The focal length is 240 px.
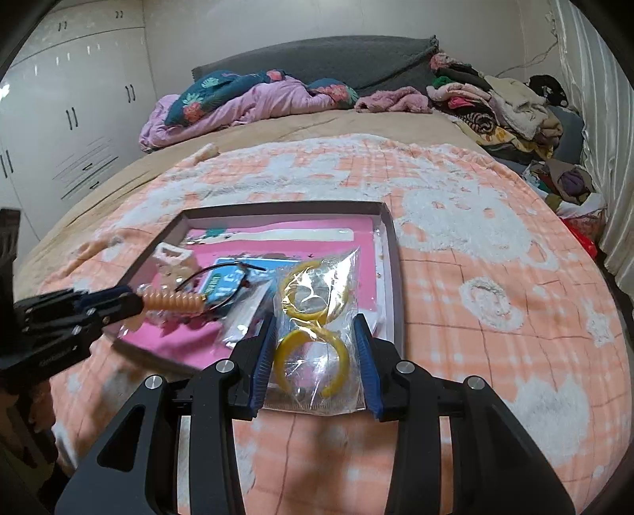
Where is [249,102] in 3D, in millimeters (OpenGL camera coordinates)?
(-394, 945, -1194)

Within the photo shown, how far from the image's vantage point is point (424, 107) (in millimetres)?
1021

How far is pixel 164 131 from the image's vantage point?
120.4 cm

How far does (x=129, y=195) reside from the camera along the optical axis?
0.616 metres

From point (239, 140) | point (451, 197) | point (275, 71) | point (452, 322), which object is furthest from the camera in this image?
point (275, 71)

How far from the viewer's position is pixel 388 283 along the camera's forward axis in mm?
218

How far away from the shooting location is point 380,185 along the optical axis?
0.404m

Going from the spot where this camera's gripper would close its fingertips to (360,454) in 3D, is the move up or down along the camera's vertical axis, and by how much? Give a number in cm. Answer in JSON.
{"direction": "down", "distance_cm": 9.4}

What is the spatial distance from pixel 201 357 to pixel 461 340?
22.7 cm

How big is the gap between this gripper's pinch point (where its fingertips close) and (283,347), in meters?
0.024

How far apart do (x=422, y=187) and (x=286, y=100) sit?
117.3 centimetres

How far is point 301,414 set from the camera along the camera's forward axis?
15.0 cm

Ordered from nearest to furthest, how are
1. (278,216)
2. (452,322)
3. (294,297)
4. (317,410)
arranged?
(317,410)
(294,297)
(452,322)
(278,216)

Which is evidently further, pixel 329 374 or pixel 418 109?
pixel 418 109

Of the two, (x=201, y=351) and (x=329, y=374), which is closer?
(x=329, y=374)

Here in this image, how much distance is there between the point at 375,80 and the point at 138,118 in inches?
94.87

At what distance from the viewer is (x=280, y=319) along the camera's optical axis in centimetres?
12.5

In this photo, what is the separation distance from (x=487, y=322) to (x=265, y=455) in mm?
216

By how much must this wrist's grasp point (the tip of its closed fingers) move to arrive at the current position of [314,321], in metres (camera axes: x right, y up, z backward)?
(-0.001, 0.006, 0.009)

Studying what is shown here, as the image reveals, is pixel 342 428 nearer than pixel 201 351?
Yes

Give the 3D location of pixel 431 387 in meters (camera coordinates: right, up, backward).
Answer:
(0.036, -0.040, -0.062)

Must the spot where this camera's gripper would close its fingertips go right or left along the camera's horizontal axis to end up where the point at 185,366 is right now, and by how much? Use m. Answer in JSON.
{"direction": "left", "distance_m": 0.095}

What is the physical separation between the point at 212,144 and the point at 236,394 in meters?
0.840

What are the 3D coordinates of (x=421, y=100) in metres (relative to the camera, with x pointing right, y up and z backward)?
(0.577, 0.871, -1.021)

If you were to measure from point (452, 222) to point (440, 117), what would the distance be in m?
1.074

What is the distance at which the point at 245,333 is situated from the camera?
0.179 metres

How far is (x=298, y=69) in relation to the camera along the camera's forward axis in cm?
148.0
